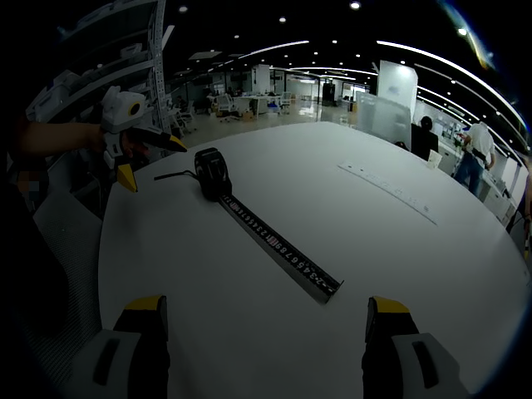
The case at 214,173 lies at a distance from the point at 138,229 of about 18 centimetres.
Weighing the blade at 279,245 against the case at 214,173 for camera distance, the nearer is the blade.
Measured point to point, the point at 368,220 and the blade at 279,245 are 17 centimetres apart.
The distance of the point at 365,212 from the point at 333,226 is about 8 centimetres.
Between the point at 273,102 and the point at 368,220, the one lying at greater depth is the point at 273,102.
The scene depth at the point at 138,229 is 26 centimetres.
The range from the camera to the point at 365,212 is 28 centimetres.
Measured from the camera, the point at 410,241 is 22 centimetres away.
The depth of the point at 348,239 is 23 centimetres.
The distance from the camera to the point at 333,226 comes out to 26 centimetres.
